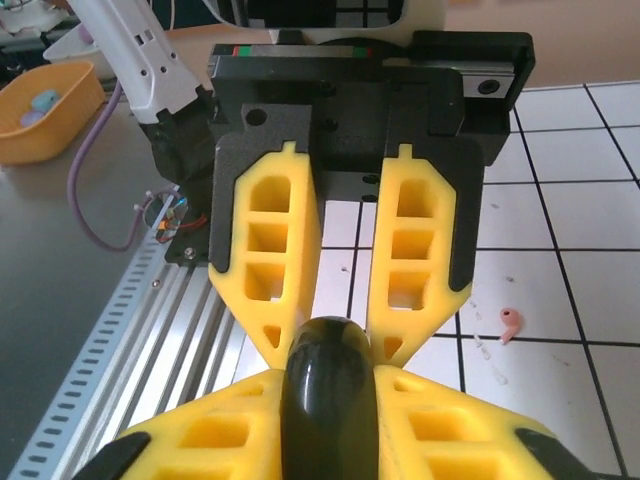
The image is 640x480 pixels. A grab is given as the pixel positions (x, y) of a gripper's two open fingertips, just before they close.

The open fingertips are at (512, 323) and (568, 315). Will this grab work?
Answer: No

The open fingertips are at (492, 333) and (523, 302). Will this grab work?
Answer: Yes

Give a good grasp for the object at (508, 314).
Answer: [[487, 309], [531, 326]]

